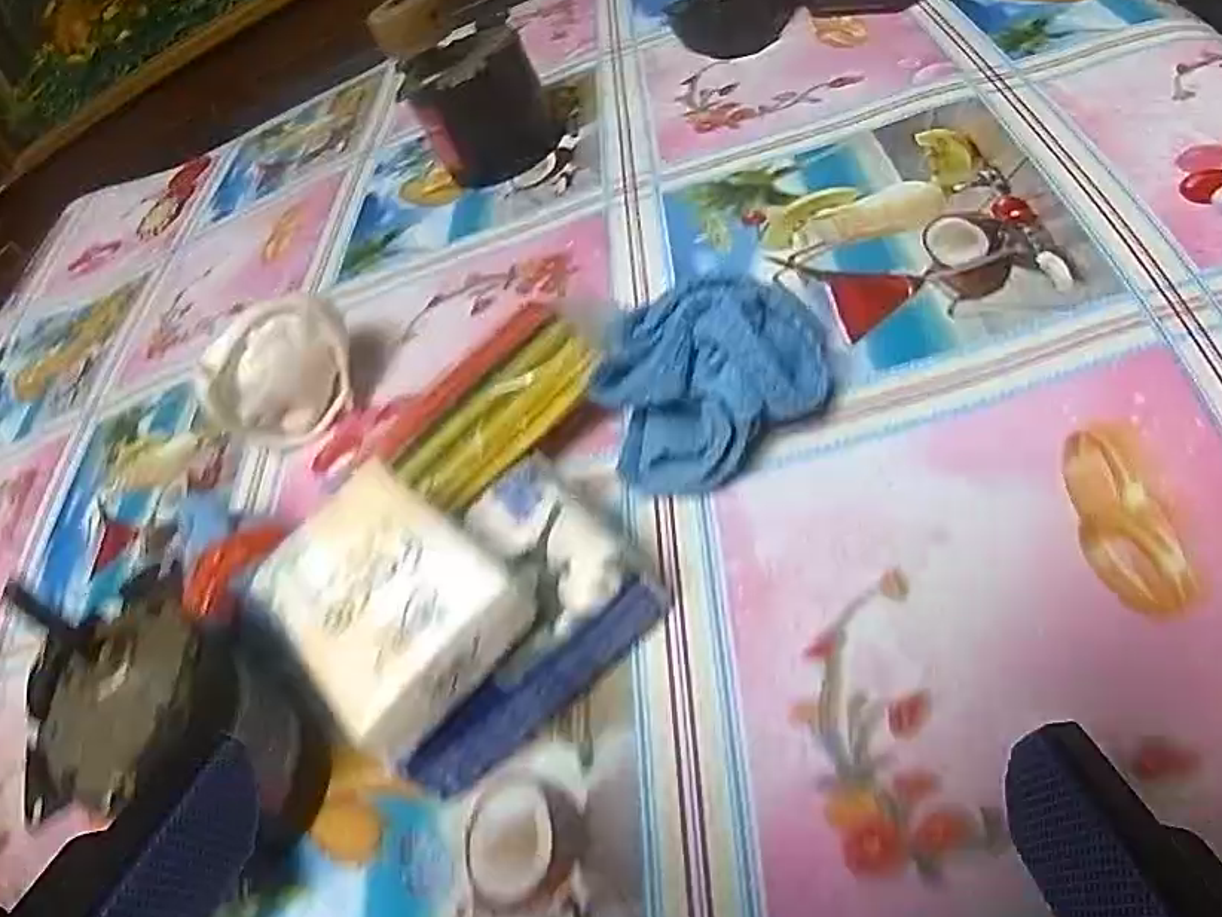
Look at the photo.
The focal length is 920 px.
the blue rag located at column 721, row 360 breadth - 5.5 cm
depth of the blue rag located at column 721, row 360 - 22.0 cm
